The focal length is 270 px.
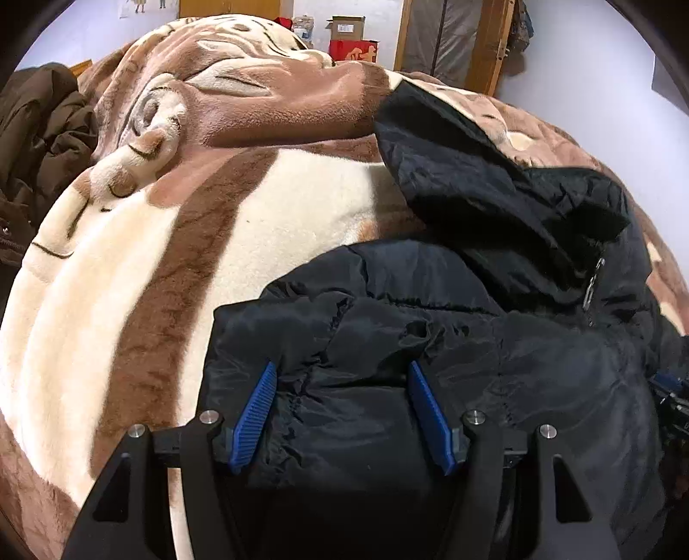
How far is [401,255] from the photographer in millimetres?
141

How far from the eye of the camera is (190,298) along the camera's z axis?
15.2cm

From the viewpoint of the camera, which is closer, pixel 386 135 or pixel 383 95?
pixel 386 135

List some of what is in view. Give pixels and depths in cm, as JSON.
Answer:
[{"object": "blanket", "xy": [128, 280], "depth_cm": 15.5}]

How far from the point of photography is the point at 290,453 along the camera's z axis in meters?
0.087

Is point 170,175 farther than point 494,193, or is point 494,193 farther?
point 170,175

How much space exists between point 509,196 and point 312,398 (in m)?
0.154

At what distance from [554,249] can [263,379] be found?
17.3cm

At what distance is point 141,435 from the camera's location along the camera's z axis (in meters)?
0.057

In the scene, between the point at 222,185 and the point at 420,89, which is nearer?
the point at 420,89

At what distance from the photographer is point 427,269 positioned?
136 millimetres

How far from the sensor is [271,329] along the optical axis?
0.111 m

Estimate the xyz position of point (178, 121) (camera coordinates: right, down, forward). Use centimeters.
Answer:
(-20.3, -21.9, 23.3)

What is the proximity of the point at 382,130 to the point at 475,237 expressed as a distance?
119mm

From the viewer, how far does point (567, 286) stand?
126 mm

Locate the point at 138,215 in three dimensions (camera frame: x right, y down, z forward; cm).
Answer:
(-19.5, -7.8, 19.1)

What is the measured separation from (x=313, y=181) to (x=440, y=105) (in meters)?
0.135

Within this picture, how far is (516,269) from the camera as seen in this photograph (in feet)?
0.434
